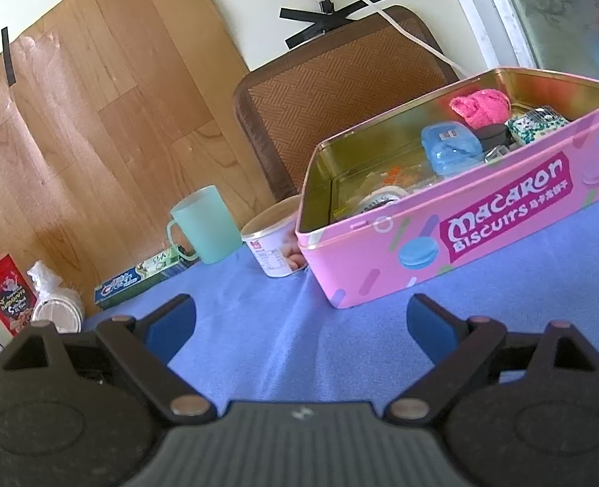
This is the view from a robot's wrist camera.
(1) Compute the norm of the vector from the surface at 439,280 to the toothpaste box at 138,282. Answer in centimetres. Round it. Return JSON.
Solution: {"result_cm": 50}
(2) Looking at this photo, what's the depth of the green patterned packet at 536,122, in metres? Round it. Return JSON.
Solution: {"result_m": 0.30}
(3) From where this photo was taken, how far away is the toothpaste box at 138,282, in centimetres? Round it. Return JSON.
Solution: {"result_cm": 59}
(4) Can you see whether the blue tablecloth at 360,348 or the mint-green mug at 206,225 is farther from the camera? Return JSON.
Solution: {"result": "mint-green mug"}
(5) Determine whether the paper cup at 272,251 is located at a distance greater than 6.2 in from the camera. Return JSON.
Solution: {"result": true}
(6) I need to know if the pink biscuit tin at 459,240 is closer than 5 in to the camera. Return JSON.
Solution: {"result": false}
